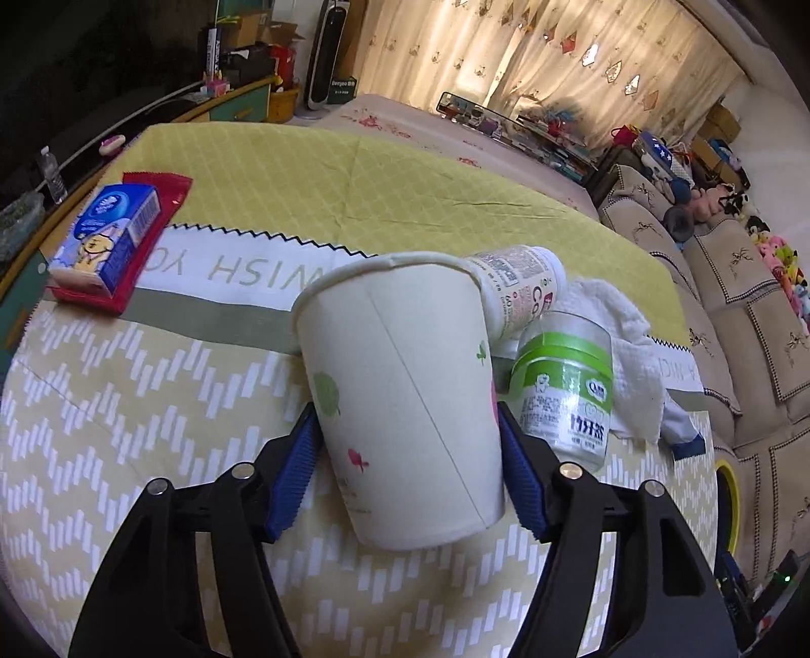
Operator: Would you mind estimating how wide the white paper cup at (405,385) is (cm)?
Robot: 5.6
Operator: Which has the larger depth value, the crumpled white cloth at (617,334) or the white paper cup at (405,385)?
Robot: crumpled white cloth
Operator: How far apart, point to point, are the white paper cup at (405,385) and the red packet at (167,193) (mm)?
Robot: 207
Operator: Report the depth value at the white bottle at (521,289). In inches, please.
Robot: 5.2
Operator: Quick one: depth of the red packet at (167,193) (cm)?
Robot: 15.2
